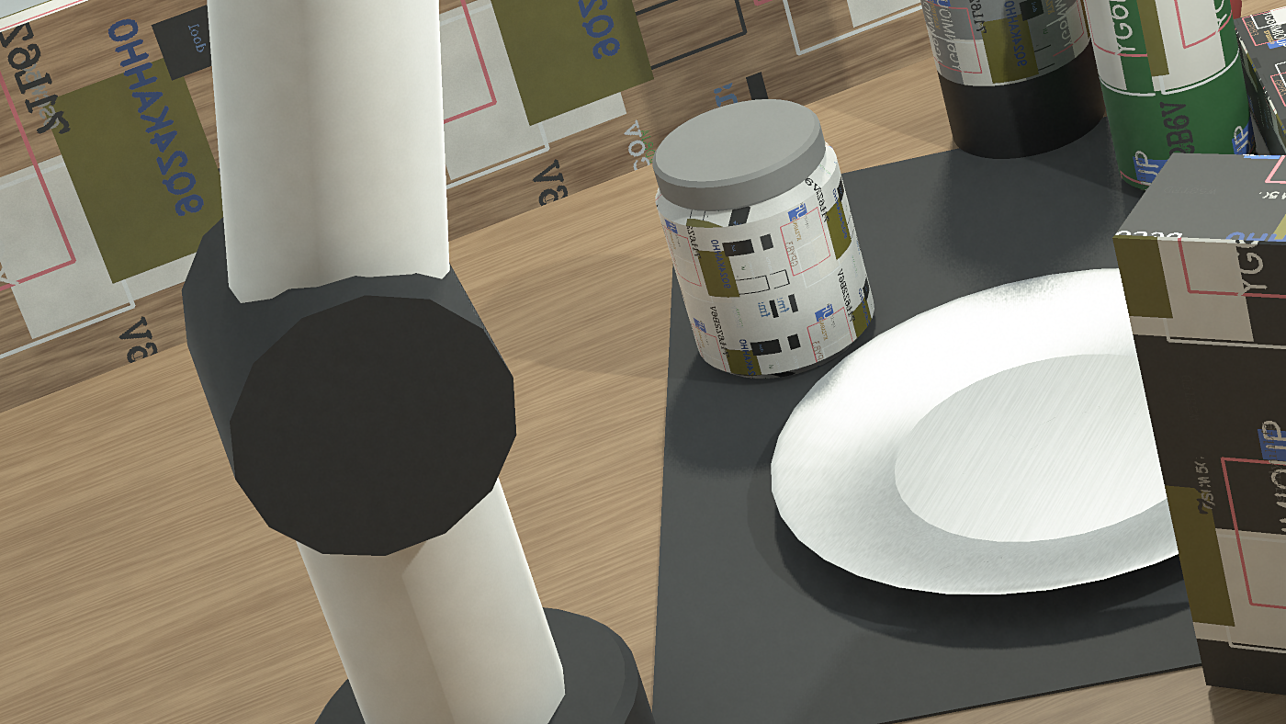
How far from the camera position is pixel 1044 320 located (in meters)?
1.354

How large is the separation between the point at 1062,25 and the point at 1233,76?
0.101 m

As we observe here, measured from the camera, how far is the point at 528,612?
114.4cm

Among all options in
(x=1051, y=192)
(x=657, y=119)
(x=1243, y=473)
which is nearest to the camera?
(x=1243, y=473)

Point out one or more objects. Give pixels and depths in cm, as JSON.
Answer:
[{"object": "plate", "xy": [984, 446], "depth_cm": 129.5}]

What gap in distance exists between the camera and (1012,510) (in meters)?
1.251

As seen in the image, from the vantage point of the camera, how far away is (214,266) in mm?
1102

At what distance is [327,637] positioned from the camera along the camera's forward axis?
131.0 centimetres

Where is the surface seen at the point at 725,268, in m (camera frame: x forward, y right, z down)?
(1.360, 0.036, -0.040)

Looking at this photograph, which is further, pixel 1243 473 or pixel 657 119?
pixel 657 119

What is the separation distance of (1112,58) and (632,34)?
40.3 cm

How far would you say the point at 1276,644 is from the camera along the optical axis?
110.5 cm

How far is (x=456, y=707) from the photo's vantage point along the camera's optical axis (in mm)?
1133

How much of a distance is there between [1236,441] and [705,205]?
34.8 centimetres

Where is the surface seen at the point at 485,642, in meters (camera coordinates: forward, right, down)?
(1.126, -0.056, 0.101)

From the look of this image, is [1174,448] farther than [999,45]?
No

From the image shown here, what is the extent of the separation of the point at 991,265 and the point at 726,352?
13.4 cm

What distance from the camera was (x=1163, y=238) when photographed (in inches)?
40.53
